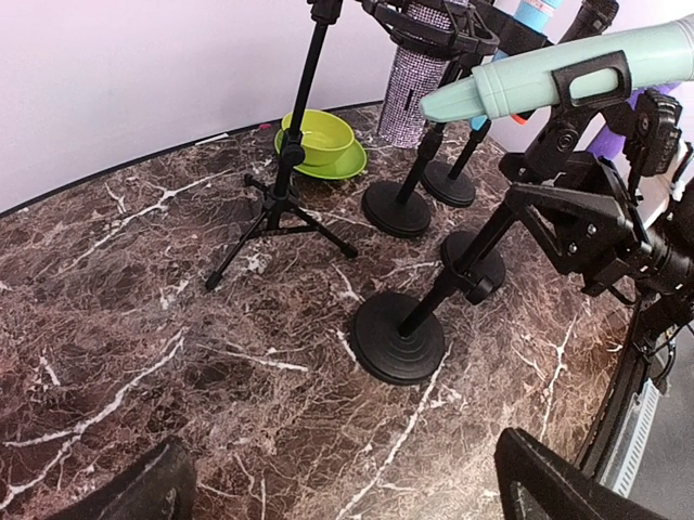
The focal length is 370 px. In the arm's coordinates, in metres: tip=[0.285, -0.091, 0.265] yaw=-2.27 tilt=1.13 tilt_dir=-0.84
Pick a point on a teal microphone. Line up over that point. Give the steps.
Teal microphone: pixel (512, 86)
Spot straight below the gripper: (267, 498)
Gap right in the image ~ 0.075 m
Gap up in the image ~ 0.155 m
Image right, in the arm's axes = (cos(yaw), sin(yaw)) = (cos(-2.27), sin(-2.27)) = (-0.644, -0.765)
Image up, in the arm's axes = (-sin(yaw), cos(yaw)) = (0.765, -0.644)
Move = gap right * image right + gap up * image up = 0.075 * (-0.644, -0.765) + 0.155 * (0.765, -0.644) = (0.070, -0.157) m
Goal = tip + move = (0.285, -0.091) + (0.070, -0.157) = (0.355, -0.248) m
Distance to move = sqrt(0.070**2 + (-0.157)**2) = 0.172 m
Already lined up (within 0.02 m)? 0.172 >= 0.02, so no
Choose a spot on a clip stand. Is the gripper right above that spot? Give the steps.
Clip stand: pixel (396, 338)
Spot straight below the gripper: (267, 498)
Gap right in the image ~ 0.126 m
Gap up in the image ~ 0.171 m
Image right, in the arm's axes = (cos(yaw), sin(yaw)) = (cos(-2.27), sin(-2.27)) = (-0.644, -0.765)
Image up, in the arm's axes = (-sin(yaw), cos(yaw)) = (0.765, -0.644)
Move = gap right * image right + gap up * image up = 0.126 * (-0.644, -0.765) + 0.171 * (0.765, -0.644) = (0.050, -0.207) m
Goal = tip + move = (0.285, -0.091) + (0.050, -0.207) = (0.335, -0.298) m
Distance to move = sqrt(0.050**2 + (-0.207)**2) = 0.213 m
Lined up (within 0.02 m)? 0.213 >= 0.02, so no
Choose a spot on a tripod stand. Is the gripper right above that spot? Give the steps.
Tripod stand: pixel (280, 197)
Spot straight below the gripper: (267, 498)
Gap right in the image ~ -0.021 m (measured parallel to the ground, though from here the point appears right of the landing spot)
Gap up in the image ~ 0.291 m
Image right, in the arm's axes = (cos(yaw), sin(yaw)) = (cos(-2.27), sin(-2.27)) = (-0.644, -0.765)
Image up, in the arm's axes = (-sin(yaw), cos(yaw)) = (0.765, -0.644)
Move = gap right * image right + gap up * image up = -0.021 * (-0.644, -0.765) + 0.291 * (0.765, -0.644) = (0.236, -0.171) m
Goal = tip + move = (0.285, -0.091) + (0.236, -0.171) = (0.521, -0.262) m
Distance to move = sqrt(0.236**2 + (-0.171)**2) = 0.291 m
Lined up (within 0.02 m)? 0.291 >= 0.02, so no
